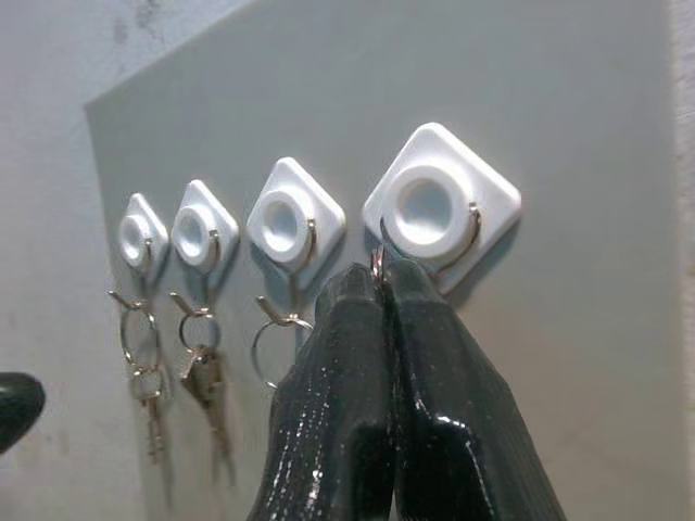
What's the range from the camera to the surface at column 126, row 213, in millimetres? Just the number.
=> 265
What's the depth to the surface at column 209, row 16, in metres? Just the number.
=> 0.202
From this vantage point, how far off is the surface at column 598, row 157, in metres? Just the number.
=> 0.114
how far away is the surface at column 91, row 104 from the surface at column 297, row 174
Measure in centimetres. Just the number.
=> 18.6
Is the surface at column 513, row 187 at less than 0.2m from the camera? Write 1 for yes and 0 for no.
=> 1
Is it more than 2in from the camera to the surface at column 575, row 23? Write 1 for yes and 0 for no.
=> 1
